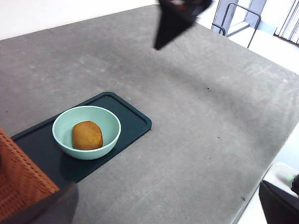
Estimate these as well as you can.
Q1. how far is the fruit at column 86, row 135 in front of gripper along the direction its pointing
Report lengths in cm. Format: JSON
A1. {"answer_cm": 32.4}

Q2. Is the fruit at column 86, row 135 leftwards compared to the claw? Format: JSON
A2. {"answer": true}

